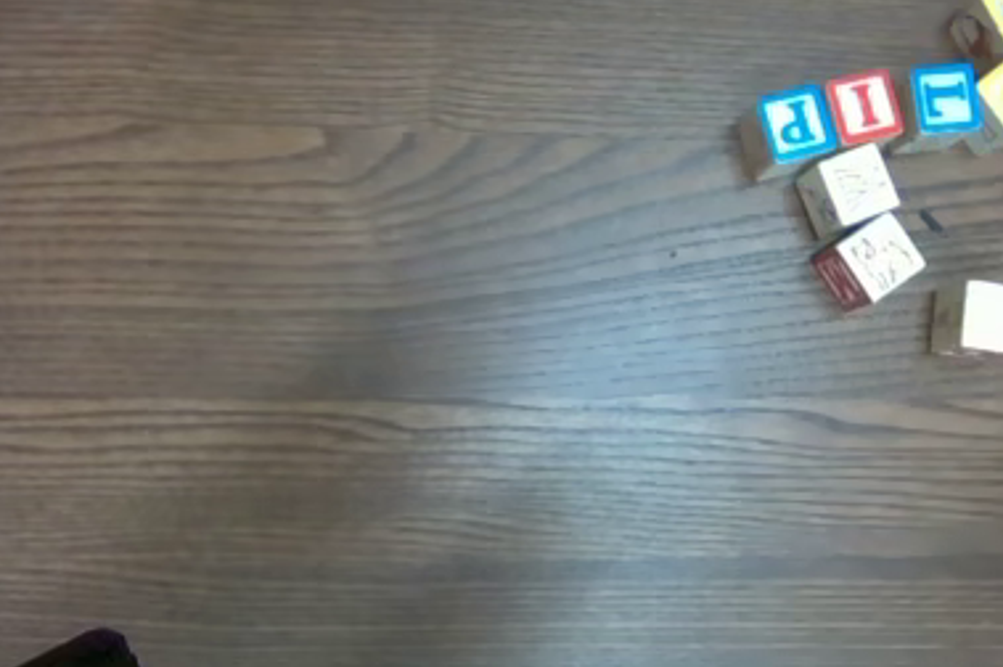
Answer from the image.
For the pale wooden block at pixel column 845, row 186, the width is 3.9 cm.
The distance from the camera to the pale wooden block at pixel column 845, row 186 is 37.7 cm.
